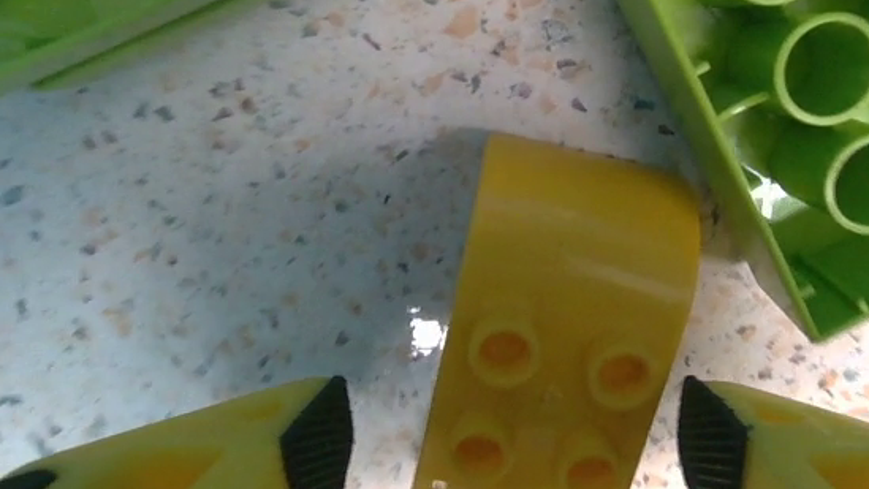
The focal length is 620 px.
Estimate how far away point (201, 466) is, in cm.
7.1
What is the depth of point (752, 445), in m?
0.068
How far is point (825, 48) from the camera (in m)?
0.080
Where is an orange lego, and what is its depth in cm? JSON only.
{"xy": [581, 257], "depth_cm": 8.0}
